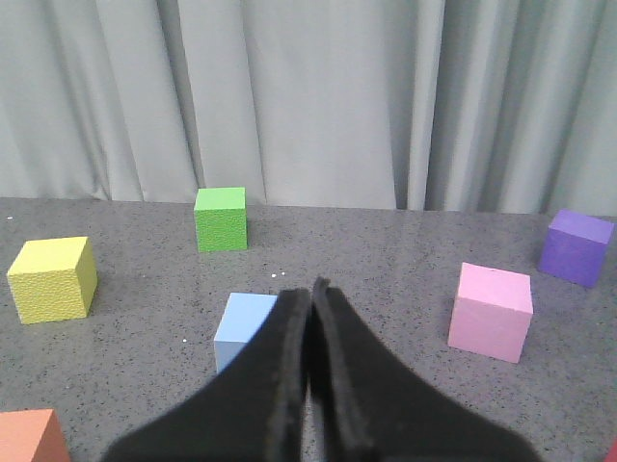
Of the two, pixel x=555, y=406 and pixel x=275, y=173, which one is farther back? Answer: Pixel x=275, y=173 is further away.
camera distance: pixel x=283, y=442 less than pixel x=280, y=112? Answer: Yes.
Please tell me the depth of pixel x=152, y=172 as seen from the camera. Measure in m. Round it. Answer: 0.69 m.
